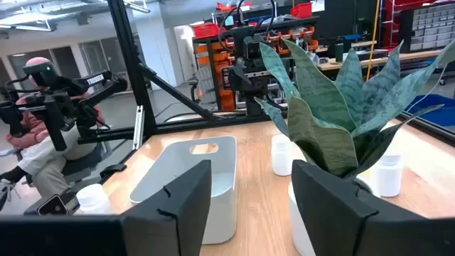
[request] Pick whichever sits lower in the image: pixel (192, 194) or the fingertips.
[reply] pixel (192, 194)
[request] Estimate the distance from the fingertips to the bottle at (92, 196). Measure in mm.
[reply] 329 mm
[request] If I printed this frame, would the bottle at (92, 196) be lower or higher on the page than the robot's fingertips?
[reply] lower
